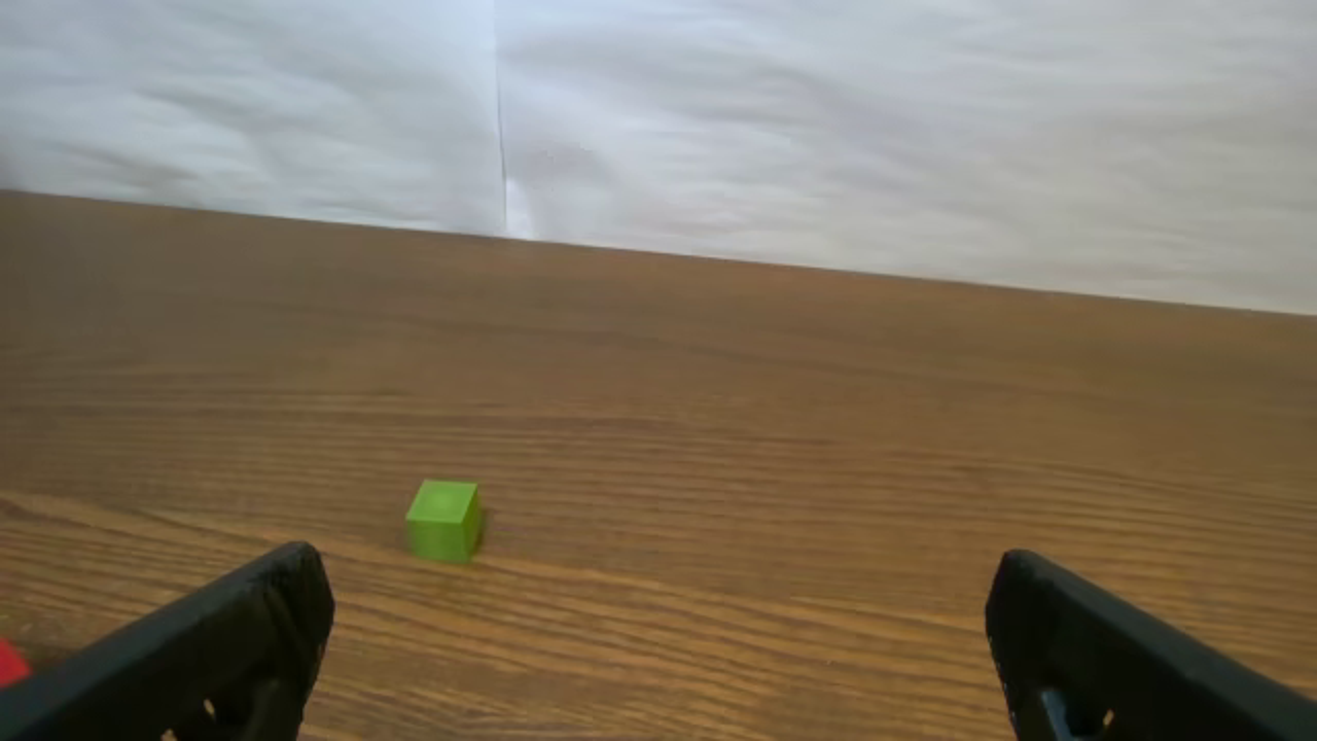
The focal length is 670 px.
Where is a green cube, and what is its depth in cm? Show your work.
Location: (445, 521)
Opposite edges: (444, 480), (444, 560)
Apparent size = 560 - 480 = 80 px
Physical size ≈ 3.8 cm
Depth = focal length * physical size / apparent size = 670 * 3.8 / 80 = 31.8 cm
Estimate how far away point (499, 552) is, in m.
0.32
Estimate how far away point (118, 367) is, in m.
0.44
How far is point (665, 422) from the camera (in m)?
0.42
